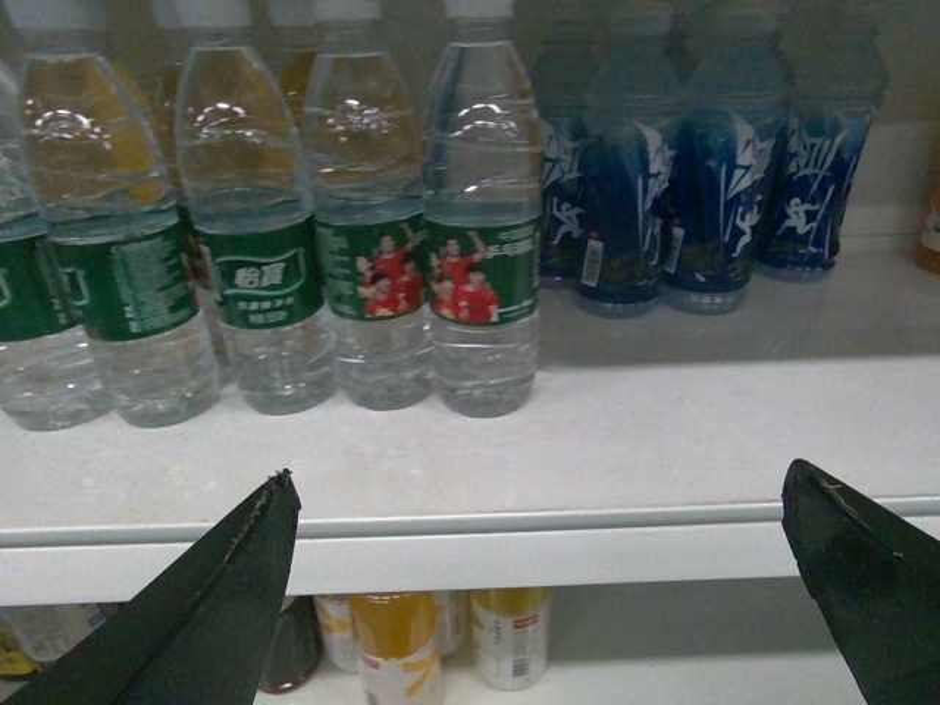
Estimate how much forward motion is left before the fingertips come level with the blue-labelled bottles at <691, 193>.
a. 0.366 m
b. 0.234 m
a
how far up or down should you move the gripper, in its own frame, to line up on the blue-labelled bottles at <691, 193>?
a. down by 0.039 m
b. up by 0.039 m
a
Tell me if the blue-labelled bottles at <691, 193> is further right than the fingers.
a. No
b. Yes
b
